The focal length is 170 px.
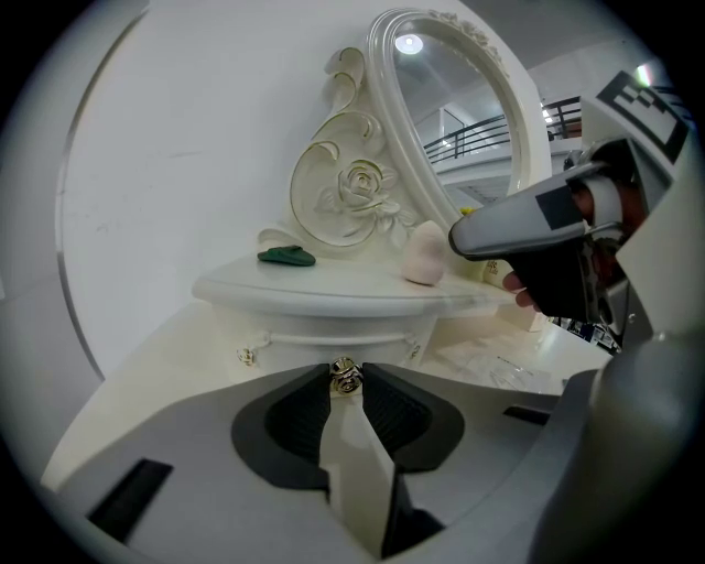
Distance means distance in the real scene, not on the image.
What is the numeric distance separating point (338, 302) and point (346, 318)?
0.051 ft

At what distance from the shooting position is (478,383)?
13.8 centimetres

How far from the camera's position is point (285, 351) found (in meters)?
0.10

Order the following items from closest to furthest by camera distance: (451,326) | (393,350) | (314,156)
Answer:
(393,350) → (314,156) → (451,326)

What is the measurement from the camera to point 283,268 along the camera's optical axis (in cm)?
12.7

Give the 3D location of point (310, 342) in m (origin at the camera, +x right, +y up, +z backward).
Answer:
(-0.025, -0.038, -0.101)

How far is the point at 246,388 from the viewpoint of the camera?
0.07m

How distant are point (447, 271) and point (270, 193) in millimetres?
314

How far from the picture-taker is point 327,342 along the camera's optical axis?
0.333 ft

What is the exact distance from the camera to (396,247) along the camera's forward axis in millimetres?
232

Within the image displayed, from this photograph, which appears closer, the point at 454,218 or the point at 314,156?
the point at 314,156

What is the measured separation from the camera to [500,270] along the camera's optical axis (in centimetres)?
21.6

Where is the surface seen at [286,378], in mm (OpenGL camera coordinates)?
(-35, -54, -82)

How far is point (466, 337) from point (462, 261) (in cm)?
14.0

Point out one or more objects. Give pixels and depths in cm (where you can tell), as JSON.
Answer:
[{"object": "oval mirror", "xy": [441, 122]}, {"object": "drawer", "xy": [314, 345], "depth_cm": 10.2}]

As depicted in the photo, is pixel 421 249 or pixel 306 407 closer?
pixel 306 407

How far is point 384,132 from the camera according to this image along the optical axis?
171 millimetres

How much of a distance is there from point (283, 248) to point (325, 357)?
3.99 inches
